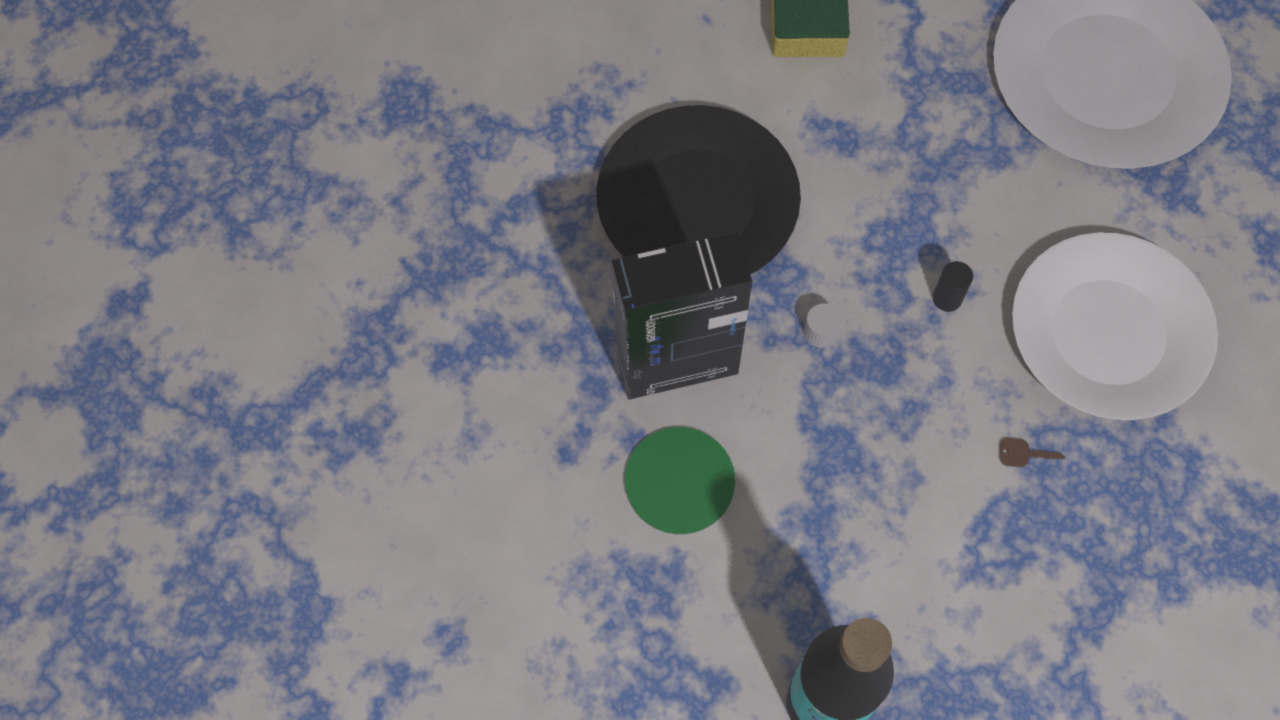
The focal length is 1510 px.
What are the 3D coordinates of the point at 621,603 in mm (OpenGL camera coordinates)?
(-14, -187, -1162)

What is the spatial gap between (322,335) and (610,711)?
387 mm

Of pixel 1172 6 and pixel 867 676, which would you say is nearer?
pixel 867 676

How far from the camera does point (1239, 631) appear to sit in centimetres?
115.1

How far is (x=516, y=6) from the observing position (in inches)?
53.64

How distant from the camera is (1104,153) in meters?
1.289

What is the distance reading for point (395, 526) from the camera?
1.185 m

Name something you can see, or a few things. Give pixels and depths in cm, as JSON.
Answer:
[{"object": "box", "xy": [681, 314], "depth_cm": 108.5}]

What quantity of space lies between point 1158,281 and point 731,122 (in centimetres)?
37.9

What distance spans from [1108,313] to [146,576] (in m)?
0.797

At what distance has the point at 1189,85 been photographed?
51.90 inches

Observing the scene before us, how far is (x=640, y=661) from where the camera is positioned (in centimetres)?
114.5

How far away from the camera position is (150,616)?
3.806ft

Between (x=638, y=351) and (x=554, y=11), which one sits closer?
(x=638, y=351)

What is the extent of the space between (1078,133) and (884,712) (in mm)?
525

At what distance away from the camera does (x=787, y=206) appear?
1271 mm

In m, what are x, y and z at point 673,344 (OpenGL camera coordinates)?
(0.025, 0.012, -1.135)

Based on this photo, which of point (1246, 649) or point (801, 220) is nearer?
point (1246, 649)
